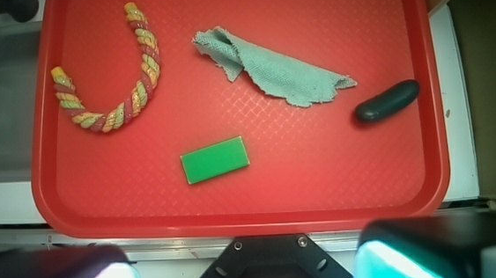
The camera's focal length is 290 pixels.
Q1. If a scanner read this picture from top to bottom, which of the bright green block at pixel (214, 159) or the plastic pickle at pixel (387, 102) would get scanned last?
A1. The bright green block

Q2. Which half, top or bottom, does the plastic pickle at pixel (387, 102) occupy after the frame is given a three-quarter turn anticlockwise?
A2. Bottom

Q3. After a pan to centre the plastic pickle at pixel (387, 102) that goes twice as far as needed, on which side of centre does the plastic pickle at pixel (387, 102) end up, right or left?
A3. Left

